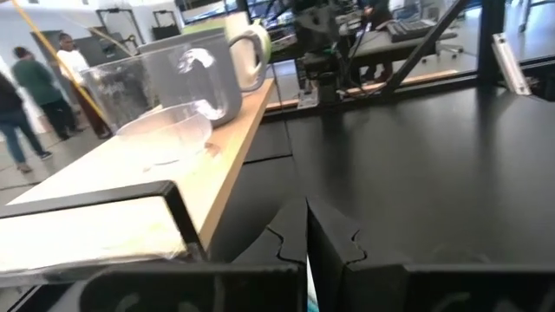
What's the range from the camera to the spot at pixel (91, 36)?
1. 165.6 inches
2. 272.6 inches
1.
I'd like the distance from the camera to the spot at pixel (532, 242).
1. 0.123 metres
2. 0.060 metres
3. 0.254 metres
3.
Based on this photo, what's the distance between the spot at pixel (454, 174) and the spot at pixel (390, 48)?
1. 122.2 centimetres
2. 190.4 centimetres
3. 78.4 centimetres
3.
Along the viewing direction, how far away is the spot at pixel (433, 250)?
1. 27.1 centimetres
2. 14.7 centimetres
1.
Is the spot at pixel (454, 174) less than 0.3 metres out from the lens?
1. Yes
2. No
2.
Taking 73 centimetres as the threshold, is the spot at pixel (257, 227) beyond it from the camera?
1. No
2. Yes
1.
